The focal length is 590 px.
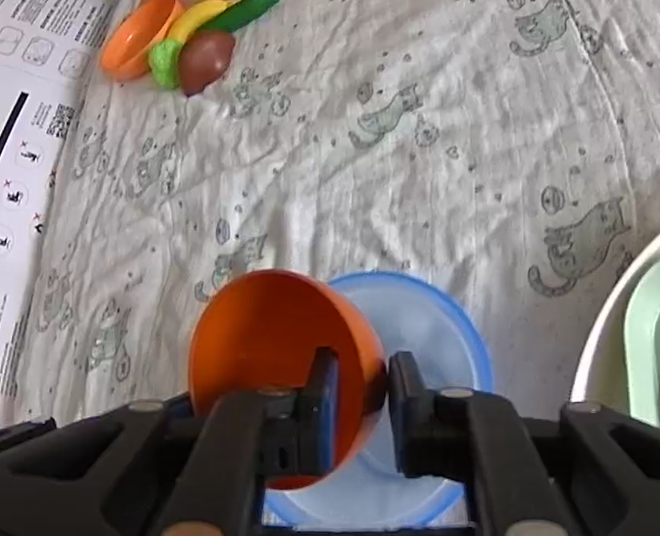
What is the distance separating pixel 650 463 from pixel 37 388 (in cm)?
43.4

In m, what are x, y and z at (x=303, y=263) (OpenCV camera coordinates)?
(-0.014, -0.002, 0.307)

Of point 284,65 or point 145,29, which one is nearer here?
point 284,65

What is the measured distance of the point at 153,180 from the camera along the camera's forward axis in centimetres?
41.0

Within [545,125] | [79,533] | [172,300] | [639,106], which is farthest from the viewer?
[172,300]

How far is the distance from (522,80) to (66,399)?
14.08 inches

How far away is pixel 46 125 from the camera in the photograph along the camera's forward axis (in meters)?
0.56

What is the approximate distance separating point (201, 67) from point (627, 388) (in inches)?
13.89

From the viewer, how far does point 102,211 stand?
432 millimetres

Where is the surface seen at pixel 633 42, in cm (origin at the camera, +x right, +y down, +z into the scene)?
(15.3, -11.2, 25.2)

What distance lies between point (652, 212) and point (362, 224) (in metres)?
0.14

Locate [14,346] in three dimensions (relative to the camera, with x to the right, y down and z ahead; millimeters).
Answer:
(-287, 75, 476)

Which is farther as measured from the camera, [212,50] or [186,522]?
[212,50]

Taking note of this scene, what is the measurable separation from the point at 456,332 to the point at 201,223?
0.679 feet

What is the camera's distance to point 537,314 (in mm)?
232

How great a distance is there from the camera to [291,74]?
0.37 metres

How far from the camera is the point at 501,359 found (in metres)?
0.23

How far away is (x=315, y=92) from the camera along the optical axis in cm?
35.3

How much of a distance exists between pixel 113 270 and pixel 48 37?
1.278ft

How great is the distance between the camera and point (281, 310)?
0.16m

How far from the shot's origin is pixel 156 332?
1.140 feet

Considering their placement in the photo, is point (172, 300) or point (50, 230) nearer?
point (172, 300)

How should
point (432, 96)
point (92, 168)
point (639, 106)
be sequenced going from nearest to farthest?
point (639, 106) → point (432, 96) → point (92, 168)
